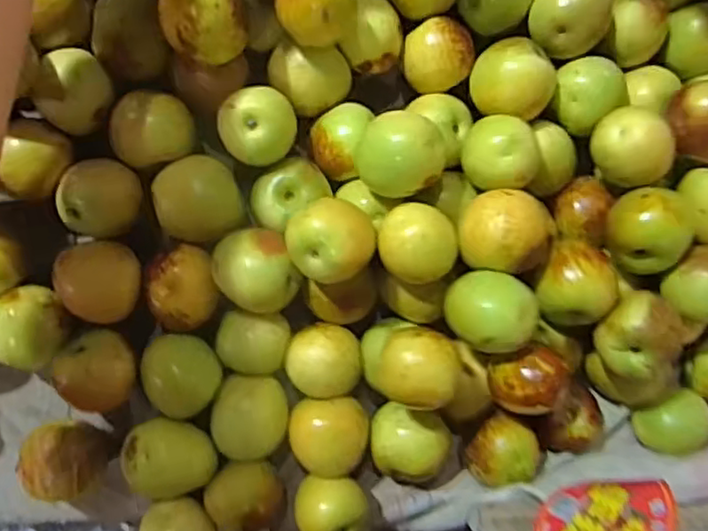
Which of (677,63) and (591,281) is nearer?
(591,281)

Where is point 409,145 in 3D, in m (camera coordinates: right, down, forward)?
(0.026, -0.056, 0.307)

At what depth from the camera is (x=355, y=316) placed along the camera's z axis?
345mm

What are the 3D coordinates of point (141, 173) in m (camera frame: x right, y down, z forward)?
(-0.106, -0.046, 0.331)

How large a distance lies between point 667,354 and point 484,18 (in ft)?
0.645

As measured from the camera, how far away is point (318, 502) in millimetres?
339

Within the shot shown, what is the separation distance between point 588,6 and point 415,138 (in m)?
0.121

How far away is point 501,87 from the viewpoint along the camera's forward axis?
0.327 m

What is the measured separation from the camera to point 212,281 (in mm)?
330

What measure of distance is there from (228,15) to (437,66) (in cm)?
11.1

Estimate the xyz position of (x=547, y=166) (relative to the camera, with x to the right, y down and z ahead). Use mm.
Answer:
(103, -52, 345)

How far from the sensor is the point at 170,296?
0.324 meters

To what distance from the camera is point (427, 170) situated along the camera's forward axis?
31.0 centimetres

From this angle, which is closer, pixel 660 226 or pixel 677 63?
pixel 660 226

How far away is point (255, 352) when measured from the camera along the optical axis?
13.26 inches

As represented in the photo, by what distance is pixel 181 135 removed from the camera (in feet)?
1.077

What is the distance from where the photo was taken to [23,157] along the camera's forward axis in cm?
31.8

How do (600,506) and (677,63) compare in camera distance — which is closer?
(600,506)

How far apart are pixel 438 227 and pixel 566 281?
0.225 ft

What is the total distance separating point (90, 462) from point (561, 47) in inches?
12.72

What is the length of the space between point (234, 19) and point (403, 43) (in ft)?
0.309
